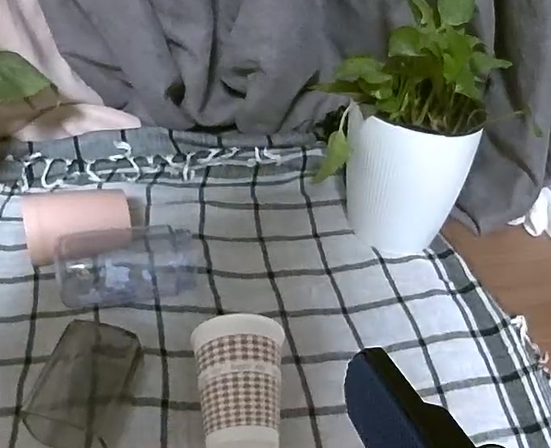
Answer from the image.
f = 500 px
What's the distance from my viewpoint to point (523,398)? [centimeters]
Approximately 38.9 centimeters.
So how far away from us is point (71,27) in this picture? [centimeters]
Approximately 54.5 centimeters.
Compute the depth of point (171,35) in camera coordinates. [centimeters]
Approximately 52.4 centimeters.
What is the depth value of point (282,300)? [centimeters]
Approximately 46.4 centimeters.
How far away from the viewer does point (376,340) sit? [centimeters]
Approximately 43.7 centimeters.
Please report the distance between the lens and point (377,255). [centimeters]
Approximately 52.4 centimeters.
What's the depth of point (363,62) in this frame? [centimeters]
Approximately 41.7 centimeters.
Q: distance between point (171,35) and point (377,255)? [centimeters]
Approximately 32.7 centimeters.
